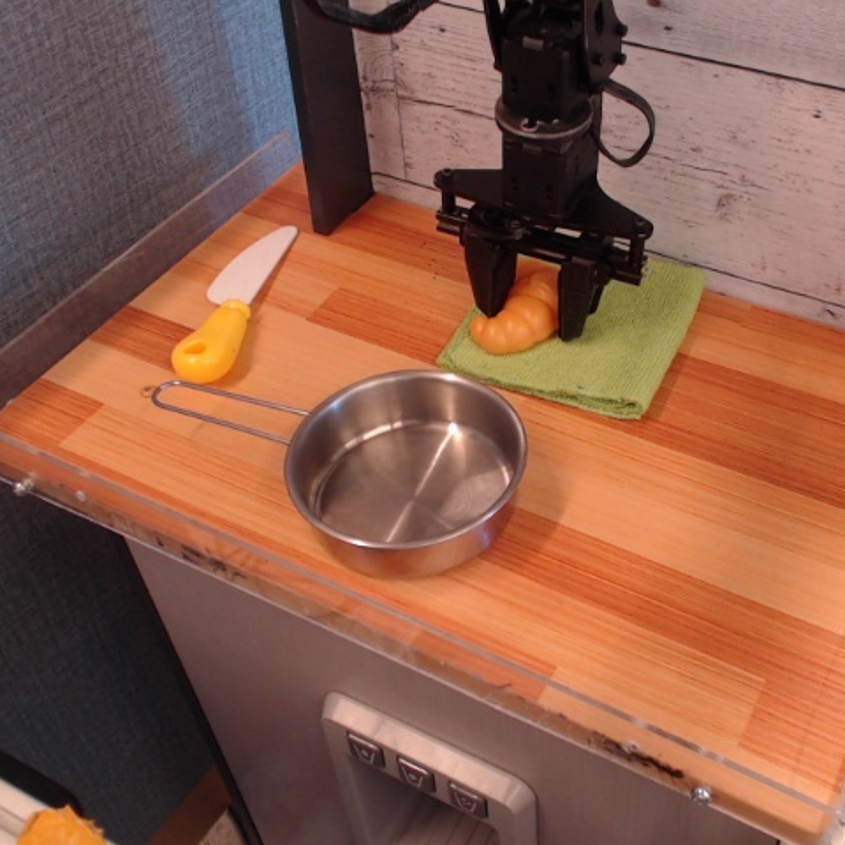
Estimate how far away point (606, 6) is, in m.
0.41
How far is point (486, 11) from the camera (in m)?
0.41
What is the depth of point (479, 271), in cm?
49.8
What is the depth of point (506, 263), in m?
0.51
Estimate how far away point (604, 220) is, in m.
0.46
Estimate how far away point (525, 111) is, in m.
0.43
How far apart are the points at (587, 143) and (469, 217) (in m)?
0.06
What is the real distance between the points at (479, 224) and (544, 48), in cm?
9.6
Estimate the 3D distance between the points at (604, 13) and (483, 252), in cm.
12.2
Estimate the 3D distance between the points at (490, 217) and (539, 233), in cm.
2.3
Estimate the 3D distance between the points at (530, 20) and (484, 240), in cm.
10.0
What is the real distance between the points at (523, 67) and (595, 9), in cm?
3.8
